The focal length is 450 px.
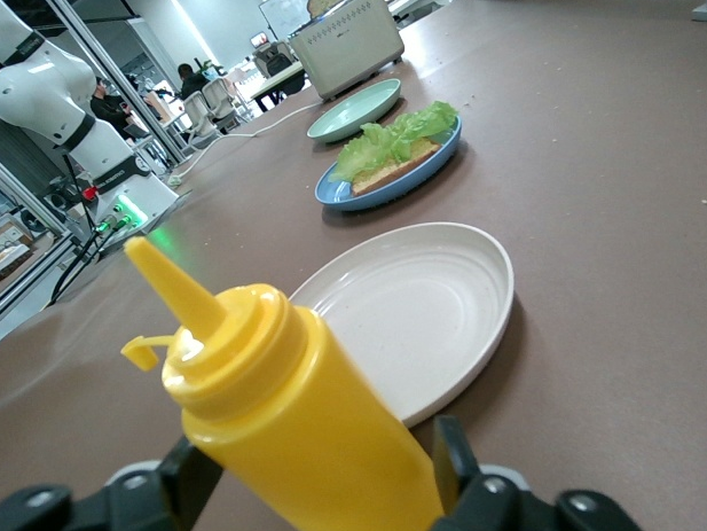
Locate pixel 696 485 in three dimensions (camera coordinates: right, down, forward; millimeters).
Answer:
(129, 83, 163)

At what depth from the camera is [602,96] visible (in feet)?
1.445

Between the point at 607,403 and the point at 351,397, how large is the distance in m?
0.148

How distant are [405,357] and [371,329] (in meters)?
0.046

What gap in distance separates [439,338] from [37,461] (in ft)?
1.393

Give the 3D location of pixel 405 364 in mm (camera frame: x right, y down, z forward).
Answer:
(33, 63, 282)

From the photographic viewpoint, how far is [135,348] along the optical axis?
17.2 cm

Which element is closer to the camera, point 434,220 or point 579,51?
point 434,220

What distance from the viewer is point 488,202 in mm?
392

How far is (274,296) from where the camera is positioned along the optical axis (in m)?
0.117

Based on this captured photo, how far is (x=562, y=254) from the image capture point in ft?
0.970

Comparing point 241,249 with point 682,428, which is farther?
point 241,249

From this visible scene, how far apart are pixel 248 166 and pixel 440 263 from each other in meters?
0.779

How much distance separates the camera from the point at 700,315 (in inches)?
8.39

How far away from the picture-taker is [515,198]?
37.6 centimetres

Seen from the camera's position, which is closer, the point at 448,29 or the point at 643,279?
the point at 643,279

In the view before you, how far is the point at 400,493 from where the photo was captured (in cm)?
13.3

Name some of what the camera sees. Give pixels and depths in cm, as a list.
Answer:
- bottle [300, 429]: 10.7 cm
